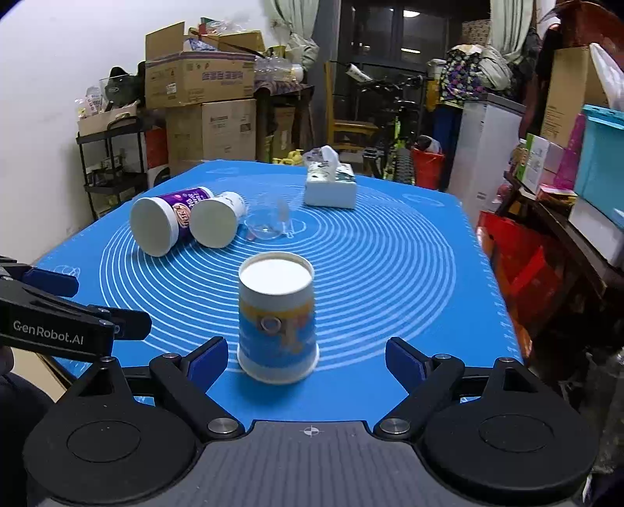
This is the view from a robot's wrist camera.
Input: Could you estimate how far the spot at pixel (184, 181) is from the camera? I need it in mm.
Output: 603 mm
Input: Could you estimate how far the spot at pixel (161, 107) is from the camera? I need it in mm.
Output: 925 mm
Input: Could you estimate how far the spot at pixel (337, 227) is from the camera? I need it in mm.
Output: 438 mm
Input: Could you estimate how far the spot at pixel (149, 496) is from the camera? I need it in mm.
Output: 33 mm
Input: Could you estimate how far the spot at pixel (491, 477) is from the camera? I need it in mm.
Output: 35 mm
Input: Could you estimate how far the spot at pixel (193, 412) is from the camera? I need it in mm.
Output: 61 mm
